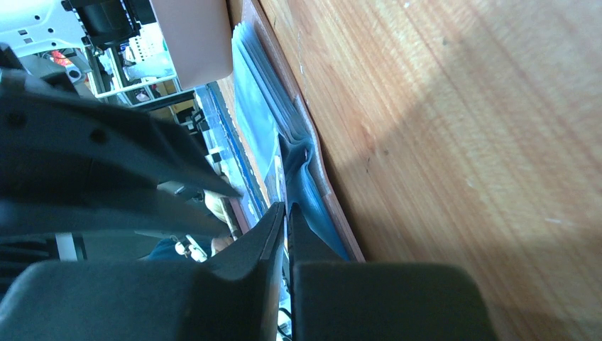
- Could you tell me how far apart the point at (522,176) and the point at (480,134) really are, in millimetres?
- 10 millimetres.
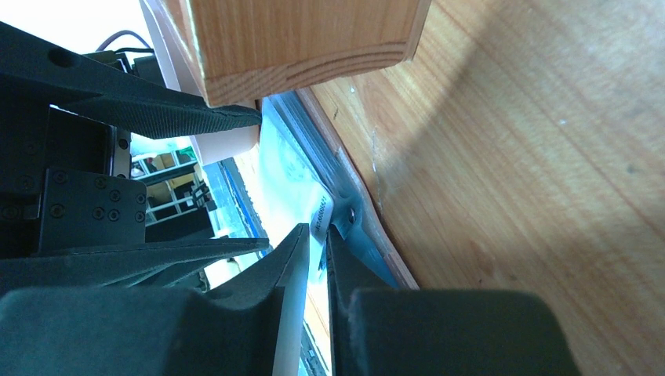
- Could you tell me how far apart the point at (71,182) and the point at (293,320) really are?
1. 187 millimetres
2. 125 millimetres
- 2.
